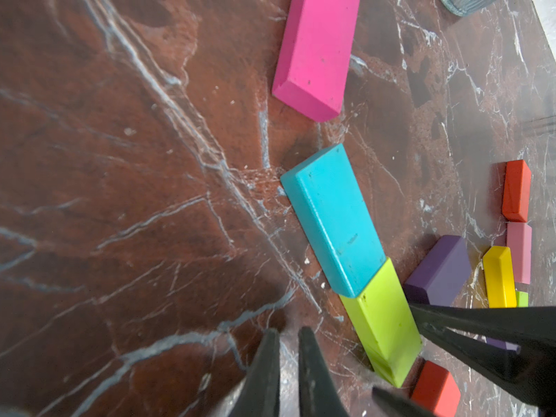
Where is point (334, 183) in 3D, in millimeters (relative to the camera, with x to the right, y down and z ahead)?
(25, -10, 99)

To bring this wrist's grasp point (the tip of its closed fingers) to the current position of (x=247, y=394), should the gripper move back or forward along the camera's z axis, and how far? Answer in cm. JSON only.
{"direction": "back", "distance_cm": 3.1}

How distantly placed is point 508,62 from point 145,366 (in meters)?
0.426

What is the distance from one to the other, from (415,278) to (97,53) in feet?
0.596

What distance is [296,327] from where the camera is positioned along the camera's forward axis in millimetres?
106

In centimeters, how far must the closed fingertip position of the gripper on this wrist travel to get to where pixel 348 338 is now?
4.5

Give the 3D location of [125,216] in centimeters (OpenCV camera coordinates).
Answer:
(-4.7, 0.2, 7.5)

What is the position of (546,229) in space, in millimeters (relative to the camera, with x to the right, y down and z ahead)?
(428, 31, 350)

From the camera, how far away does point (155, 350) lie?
7.8 centimetres

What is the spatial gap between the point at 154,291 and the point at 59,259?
0.026 m

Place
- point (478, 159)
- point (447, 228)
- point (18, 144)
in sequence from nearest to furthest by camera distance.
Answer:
point (18, 144), point (447, 228), point (478, 159)

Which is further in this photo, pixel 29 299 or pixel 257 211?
pixel 257 211

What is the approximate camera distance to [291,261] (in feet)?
0.345

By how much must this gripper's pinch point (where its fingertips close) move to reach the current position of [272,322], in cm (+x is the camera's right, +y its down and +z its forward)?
(-0.7, -0.5, 0.4)

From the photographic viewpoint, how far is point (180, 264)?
8.2 cm

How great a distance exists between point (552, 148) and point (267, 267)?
56.4 centimetres

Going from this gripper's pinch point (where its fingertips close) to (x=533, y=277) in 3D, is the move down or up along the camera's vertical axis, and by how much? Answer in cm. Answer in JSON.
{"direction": "down", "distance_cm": 3.9}

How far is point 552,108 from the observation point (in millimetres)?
381

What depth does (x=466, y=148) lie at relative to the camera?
201 mm

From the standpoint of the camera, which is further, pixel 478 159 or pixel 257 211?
pixel 478 159

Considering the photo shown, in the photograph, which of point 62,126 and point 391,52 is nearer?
point 62,126

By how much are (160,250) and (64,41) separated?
62mm

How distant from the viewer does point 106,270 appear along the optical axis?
0.072 m

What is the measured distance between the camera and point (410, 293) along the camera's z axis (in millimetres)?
146

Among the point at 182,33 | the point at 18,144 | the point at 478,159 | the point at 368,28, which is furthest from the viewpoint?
the point at 478,159

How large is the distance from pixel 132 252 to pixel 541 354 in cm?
17.7

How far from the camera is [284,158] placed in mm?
104
